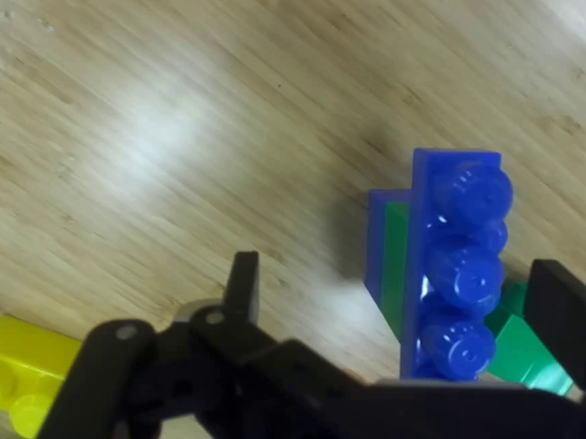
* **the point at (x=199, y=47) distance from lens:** 26.7 cm
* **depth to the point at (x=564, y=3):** 27.4 cm
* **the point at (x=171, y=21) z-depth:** 26.3 cm
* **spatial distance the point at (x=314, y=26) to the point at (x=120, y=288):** 18.9 cm
